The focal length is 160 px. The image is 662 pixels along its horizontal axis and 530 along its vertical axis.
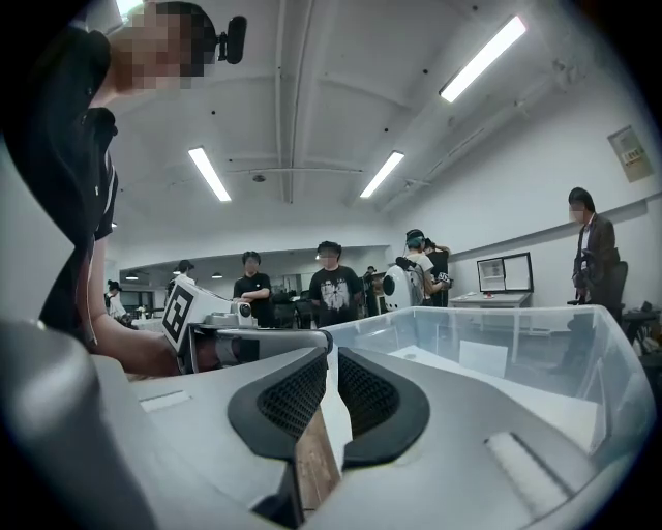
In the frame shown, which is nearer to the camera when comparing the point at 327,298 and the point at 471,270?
the point at 327,298

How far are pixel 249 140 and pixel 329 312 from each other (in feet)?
8.91

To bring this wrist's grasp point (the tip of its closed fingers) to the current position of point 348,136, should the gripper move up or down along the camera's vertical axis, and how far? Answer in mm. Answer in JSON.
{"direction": "up", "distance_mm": 2105}

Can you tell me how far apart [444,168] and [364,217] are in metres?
2.21

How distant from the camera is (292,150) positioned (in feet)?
6.86

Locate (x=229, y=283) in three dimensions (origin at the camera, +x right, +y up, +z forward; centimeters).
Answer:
(-467.6, -73.8, 639.7)

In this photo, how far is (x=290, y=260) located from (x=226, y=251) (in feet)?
13.31

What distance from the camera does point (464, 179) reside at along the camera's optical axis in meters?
2.03

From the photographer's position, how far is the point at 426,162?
7.598 ft

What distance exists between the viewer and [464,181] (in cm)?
204.9

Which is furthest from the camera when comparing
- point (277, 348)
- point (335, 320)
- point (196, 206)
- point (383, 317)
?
point (196, 206)

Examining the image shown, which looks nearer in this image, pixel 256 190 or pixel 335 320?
pixel 335 320

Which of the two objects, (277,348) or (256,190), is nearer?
(277,348)

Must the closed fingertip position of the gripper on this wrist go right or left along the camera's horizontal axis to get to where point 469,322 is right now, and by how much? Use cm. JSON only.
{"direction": "right", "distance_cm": 42.3}

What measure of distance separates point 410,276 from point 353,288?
1.868 feet

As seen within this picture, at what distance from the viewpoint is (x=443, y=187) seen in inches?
98.71

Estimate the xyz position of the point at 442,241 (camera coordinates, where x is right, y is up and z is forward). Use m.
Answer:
(2.271, 0.518, 2.794)

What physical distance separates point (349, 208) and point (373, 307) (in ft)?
9.50

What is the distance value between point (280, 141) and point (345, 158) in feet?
3.89

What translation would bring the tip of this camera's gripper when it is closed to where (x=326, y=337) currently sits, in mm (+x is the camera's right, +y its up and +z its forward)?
(3, -10, 25)

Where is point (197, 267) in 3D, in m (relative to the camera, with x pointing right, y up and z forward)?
(-6.200, -0.027, 5.918)

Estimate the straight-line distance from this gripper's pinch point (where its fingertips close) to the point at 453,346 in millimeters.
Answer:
550

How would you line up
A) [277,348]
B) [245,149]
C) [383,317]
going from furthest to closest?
[245,149] > [383,317] > [277,348]

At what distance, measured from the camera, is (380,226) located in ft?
13.51

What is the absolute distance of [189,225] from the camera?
2.88 m

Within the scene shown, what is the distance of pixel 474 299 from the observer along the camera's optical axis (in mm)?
1557

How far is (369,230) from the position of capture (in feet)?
13.19
